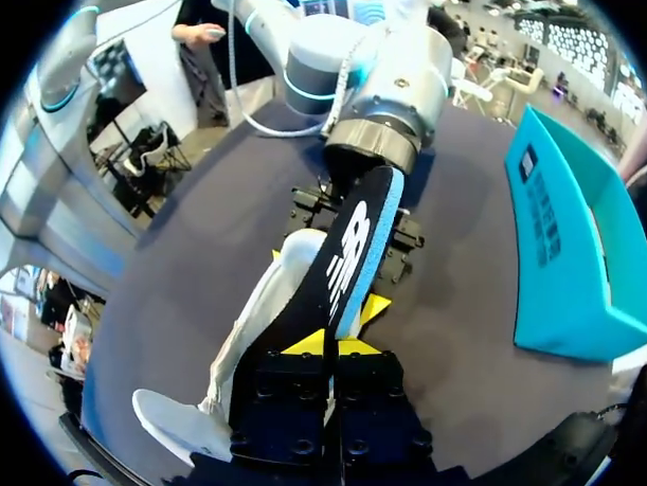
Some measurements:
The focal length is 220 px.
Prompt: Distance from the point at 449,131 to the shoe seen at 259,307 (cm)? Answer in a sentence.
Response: The distance of the shoe seen at 259,307 from the point at 449,131 is about 48.7cm.

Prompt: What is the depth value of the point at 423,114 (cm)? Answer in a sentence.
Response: By my estimate, the point at 423,114 is 17.0cm from the camera.

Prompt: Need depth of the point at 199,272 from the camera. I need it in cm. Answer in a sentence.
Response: From where the picture was taken, the point at 199,272 is about 28.2cm away.

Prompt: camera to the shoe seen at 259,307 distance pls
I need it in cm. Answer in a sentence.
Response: Measured from the camera, the shoe seen at 259,307 is 14.7cm away.

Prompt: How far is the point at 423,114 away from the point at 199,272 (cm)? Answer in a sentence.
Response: The vector from the point at 423,114 to the point at 199,272 has a length of 33.4cm.

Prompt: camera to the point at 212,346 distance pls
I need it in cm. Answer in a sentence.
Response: The distance between the camera and the point at 212,346 comes out to 22.4cm.

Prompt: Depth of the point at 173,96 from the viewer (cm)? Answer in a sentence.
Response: The distance from the camera to the point at 173,96 is 187.4cm.

